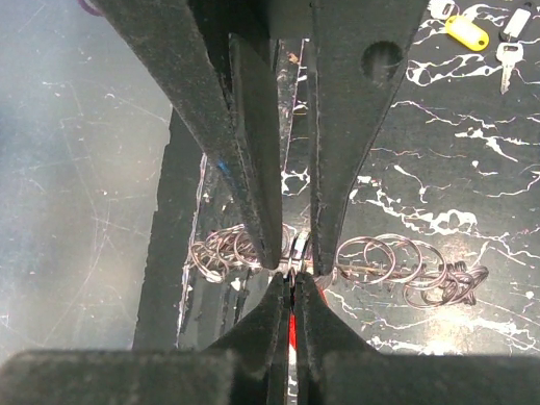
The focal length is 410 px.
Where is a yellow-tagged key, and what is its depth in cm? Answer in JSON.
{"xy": [460, 28], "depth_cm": 42.2}
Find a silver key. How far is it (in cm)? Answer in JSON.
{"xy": [509, 52], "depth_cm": 41.2}
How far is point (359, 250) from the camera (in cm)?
42.6
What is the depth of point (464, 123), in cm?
41.5
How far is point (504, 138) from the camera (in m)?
0.405
